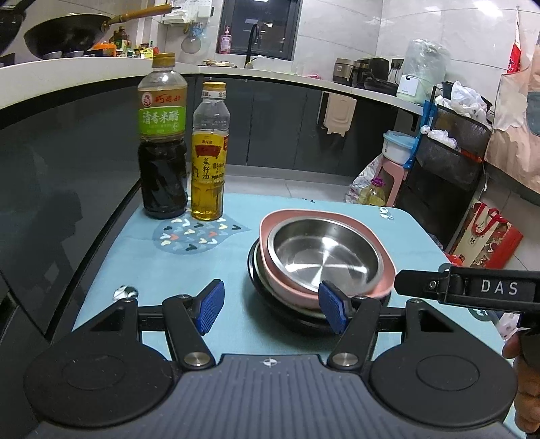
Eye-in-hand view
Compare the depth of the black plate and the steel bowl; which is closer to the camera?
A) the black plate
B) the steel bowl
A
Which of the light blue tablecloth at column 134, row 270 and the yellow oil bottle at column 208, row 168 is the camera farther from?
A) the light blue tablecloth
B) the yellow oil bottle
B
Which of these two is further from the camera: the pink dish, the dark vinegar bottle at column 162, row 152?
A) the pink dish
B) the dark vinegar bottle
B
